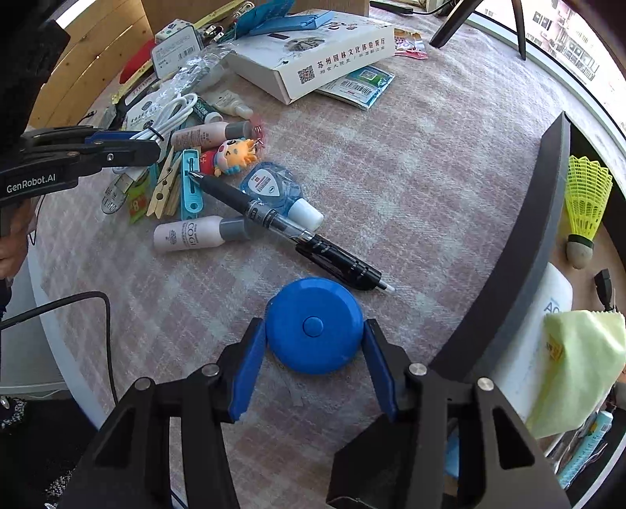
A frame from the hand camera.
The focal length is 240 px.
depth from camera for the black pen at 290,231
Report lengths in cm. Roughly is fine.
It's 14 cm away.

Does the round blue tape measure at 315,325 appear deeper in the image than the white box at 313,63? Write 1 for yes and 0 for no.
0

Depth to the pale pink tube at 196,235, please. Report lengths in cm. Roughly is fine.
Maybe 16 cm.

Say the depth of the blue eye-drop bottle at 274,188. Report lengths in cm. Roughly is fine.
Around 15 cm.

Please tell me the depth of the teal clip at 190,184 as seen from the camera. Report lengths in cm. Roughly is fine.
The teal clip at 190,184 sits about 16 cm away.

